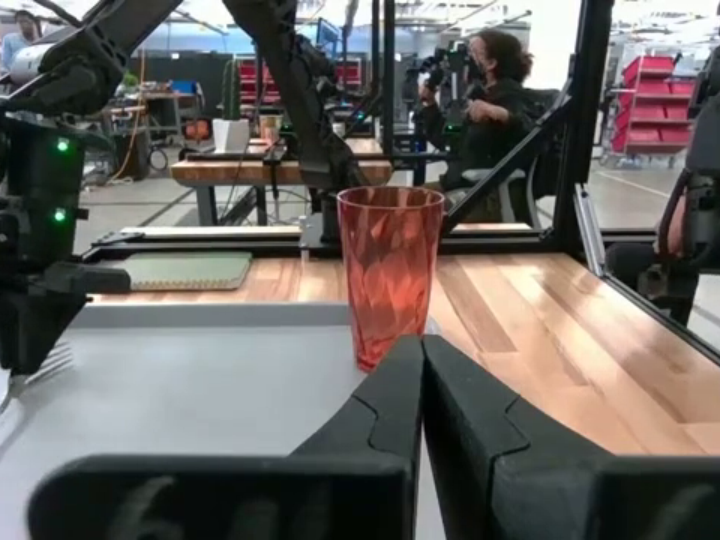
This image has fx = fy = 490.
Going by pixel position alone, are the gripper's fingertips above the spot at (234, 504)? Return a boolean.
True
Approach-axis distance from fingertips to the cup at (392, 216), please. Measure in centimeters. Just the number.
27.5
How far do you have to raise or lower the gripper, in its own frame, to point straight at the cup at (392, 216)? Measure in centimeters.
3.2 down
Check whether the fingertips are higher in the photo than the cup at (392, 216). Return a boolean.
False
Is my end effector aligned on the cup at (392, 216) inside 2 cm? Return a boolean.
False
